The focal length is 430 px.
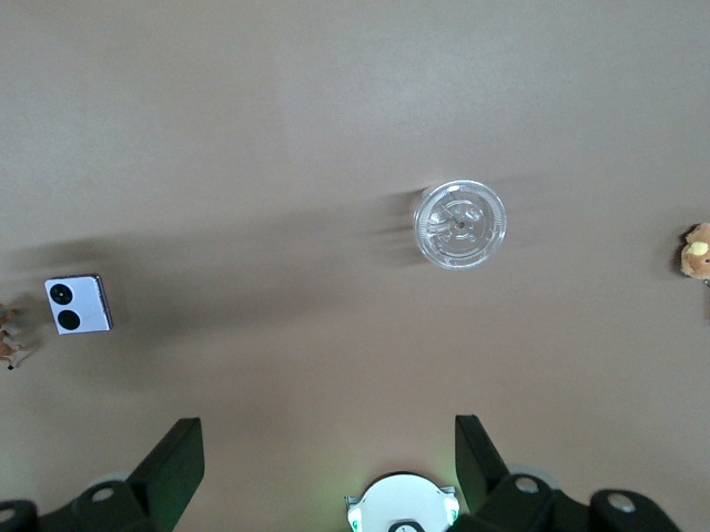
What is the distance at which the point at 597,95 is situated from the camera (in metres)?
0.552

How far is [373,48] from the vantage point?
537mm

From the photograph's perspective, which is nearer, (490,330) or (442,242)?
(442,242)

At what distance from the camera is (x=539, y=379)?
66.6 centimetres

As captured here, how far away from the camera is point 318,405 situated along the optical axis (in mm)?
677

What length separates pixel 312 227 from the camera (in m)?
0.600

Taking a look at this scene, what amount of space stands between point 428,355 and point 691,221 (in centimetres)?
41.7

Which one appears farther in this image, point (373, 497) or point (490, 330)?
point (373, 497)

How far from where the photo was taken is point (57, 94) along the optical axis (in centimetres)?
55.1

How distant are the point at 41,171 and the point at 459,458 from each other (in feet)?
2.177

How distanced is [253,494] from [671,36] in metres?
0.906

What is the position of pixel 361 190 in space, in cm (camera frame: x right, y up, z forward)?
(0.5, 10.6, 58.5)

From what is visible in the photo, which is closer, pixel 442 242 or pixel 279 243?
pixel 442 242

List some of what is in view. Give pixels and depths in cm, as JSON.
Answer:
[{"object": "phone", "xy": [78, 305], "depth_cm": 61.1}]

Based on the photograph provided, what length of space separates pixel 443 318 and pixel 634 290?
0.929 ft

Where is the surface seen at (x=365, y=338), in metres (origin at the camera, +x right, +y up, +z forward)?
(0.012, -0.106, 0.646)

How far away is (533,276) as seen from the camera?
0.619m

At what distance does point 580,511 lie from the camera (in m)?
0.101
